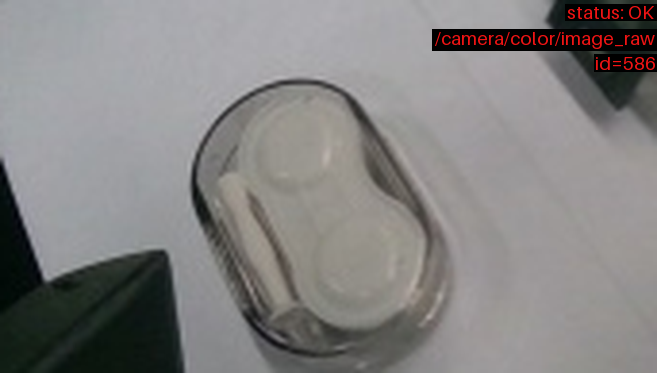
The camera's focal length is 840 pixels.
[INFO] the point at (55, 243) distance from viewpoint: 0.213 m
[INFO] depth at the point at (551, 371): 0.156 m
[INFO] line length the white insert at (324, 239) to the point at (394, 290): 0.019 m
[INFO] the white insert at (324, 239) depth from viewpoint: 0.168 m
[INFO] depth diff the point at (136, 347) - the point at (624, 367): -0.065 m
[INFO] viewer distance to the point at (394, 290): 0.157 m
